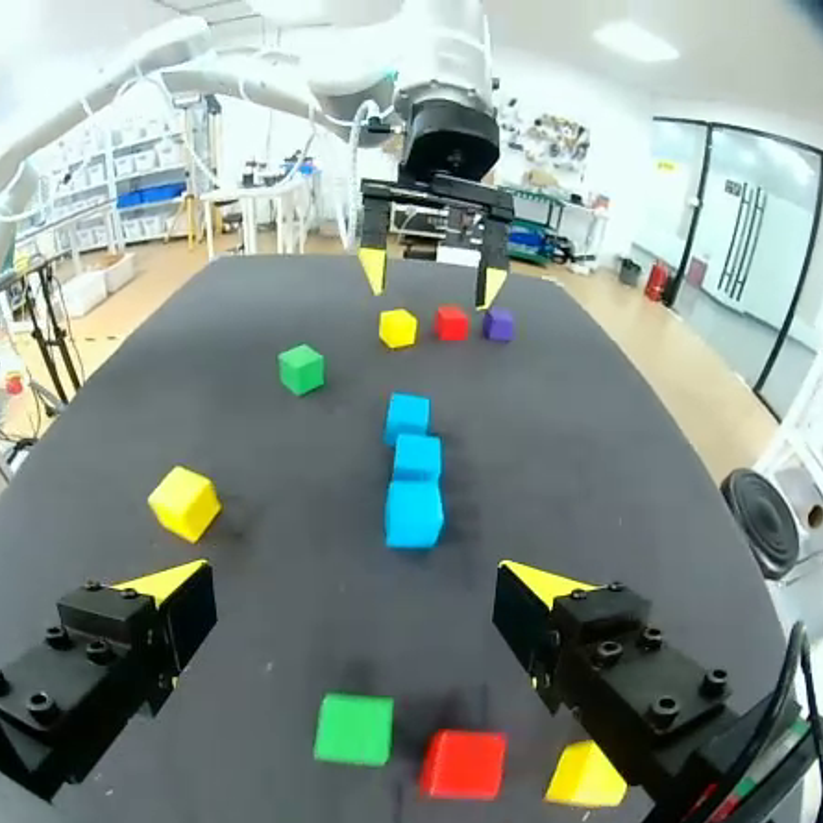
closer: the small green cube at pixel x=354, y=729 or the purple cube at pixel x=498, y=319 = the small green cube
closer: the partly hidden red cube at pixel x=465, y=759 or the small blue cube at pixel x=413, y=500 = the partly hidden red cube
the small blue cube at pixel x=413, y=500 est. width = 0.03 m
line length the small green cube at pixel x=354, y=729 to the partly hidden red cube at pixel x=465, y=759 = 0.05 m
